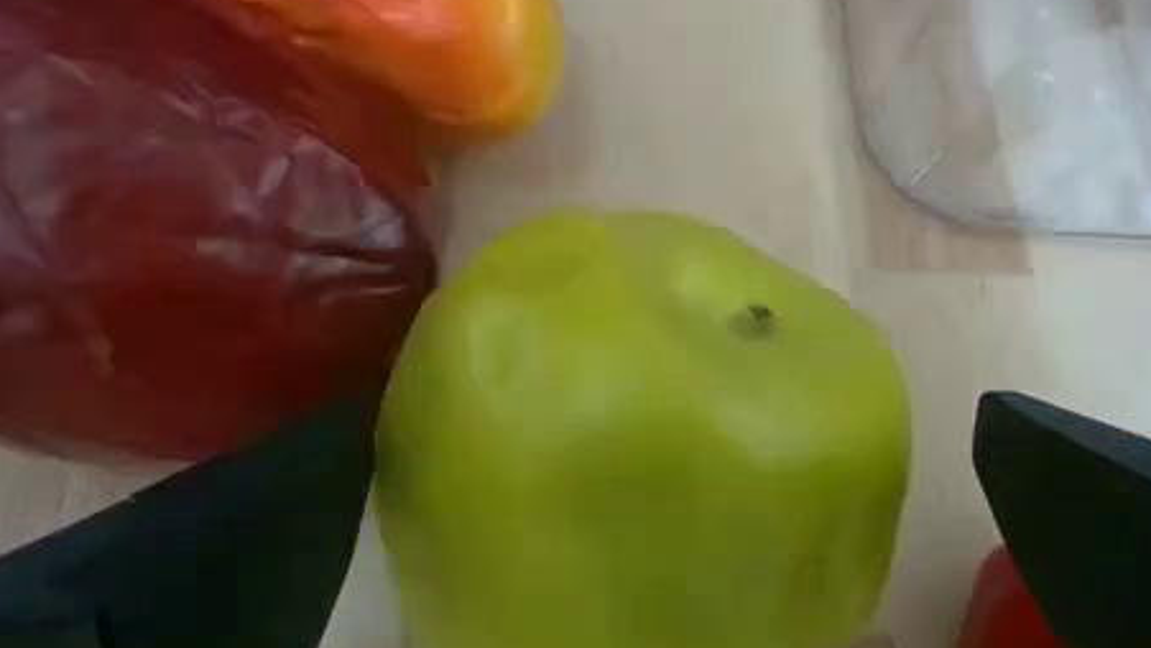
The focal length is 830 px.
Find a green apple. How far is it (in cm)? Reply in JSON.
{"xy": [644, 455], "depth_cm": 9.1}
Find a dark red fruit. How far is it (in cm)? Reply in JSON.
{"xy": [93, 215], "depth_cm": 10.1}
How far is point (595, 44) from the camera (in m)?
0.200
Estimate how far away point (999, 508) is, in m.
0.103
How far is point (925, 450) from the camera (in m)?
0.168
